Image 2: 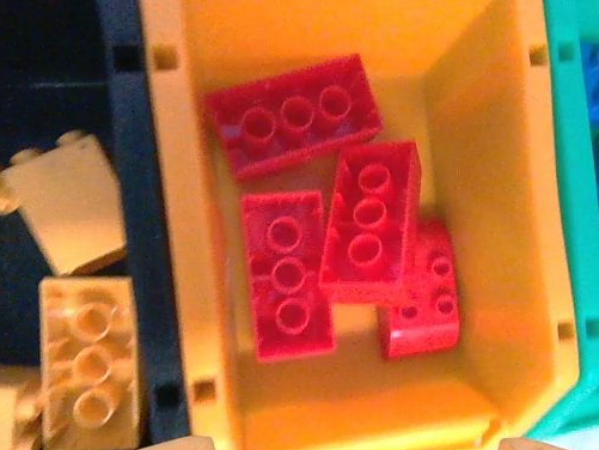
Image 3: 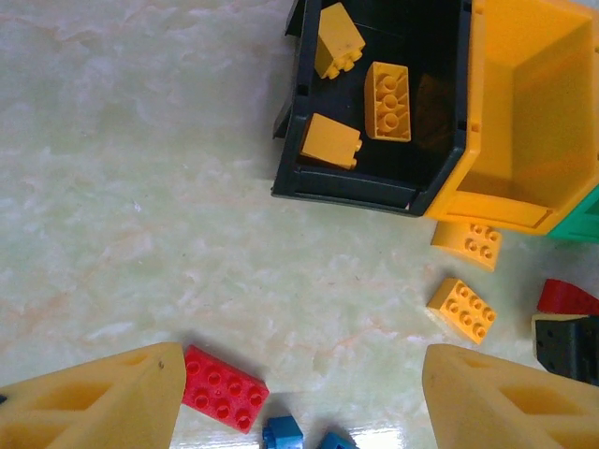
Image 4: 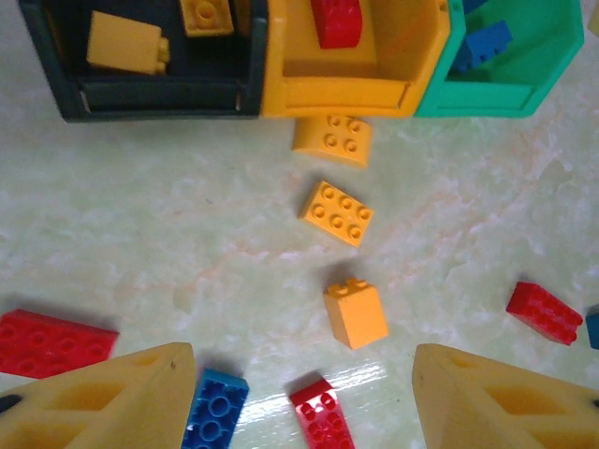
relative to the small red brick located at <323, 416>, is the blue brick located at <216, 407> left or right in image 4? Left
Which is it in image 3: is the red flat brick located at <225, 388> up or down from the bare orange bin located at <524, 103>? Down
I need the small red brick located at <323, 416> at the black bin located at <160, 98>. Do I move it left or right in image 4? Left
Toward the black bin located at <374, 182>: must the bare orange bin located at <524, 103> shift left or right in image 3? Left
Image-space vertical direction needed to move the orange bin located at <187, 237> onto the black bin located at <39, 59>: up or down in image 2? Up
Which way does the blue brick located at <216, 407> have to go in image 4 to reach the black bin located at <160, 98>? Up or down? Up
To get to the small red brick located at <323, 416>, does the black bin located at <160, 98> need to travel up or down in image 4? Down
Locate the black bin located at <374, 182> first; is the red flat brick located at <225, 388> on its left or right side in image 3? Left
